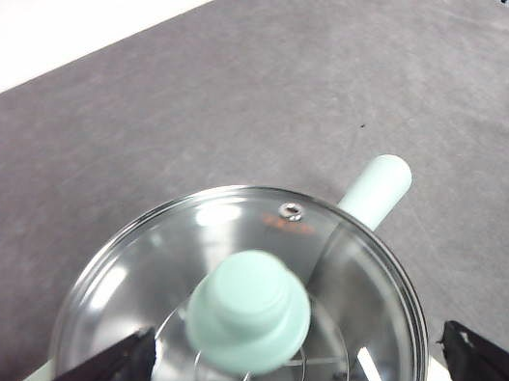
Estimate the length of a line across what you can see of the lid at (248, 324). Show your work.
Actual size: about 15.9 cm
Edges: (58, 323), (423, 326)
Size in the image = sqrt((423 - 58)^2 + (326 - 323)^2) = 365 px
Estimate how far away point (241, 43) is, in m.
0.54
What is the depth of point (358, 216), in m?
0.27
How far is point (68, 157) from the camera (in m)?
0.42
